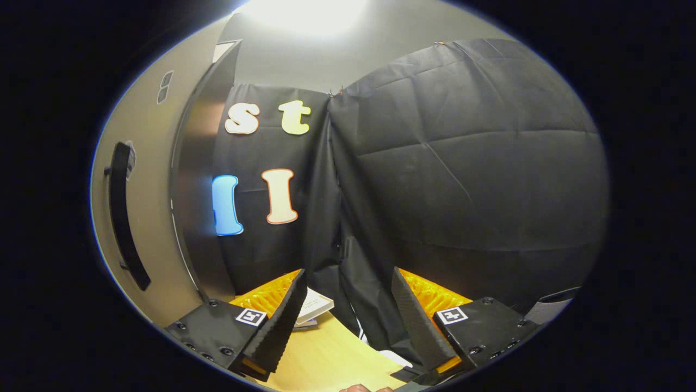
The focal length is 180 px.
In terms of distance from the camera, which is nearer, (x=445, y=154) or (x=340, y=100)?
(x=445, y=154)

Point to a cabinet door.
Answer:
[157,245]

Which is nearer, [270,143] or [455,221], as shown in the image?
[455,221]

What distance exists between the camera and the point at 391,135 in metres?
0.59

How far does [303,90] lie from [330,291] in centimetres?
144.4

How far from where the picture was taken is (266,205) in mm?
770

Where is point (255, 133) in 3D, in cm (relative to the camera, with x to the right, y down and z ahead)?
(-46.8, -37.6, 71.8)

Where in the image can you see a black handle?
(123, 218)

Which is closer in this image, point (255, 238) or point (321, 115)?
point (255, 238)

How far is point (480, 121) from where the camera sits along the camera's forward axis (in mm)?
337

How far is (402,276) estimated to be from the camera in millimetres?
123

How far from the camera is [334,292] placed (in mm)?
908

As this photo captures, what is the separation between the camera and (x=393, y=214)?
2.061 feet

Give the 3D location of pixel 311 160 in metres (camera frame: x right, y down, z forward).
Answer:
(-0.209, -0.250, 0.941)

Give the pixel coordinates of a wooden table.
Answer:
[325,359]

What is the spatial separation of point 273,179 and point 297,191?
15.2 cm

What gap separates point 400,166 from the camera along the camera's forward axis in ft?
1.89

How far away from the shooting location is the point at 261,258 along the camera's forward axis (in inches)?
29.01

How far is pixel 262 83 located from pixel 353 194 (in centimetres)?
95.6

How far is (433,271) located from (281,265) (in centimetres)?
73.0
